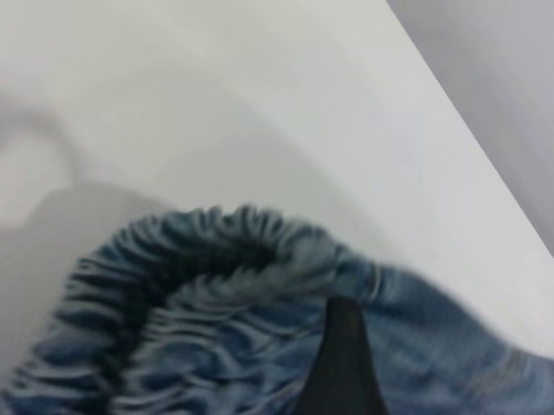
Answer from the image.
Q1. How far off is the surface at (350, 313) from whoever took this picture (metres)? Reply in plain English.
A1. Estimated at 0.115 m.

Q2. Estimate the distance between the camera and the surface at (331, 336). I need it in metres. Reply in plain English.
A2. It's roughly 0.104 m from the lens.

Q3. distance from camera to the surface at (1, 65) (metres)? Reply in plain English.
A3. Approximately 0.130 m.

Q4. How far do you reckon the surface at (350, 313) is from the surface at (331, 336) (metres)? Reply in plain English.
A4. It's about 0.012 m.

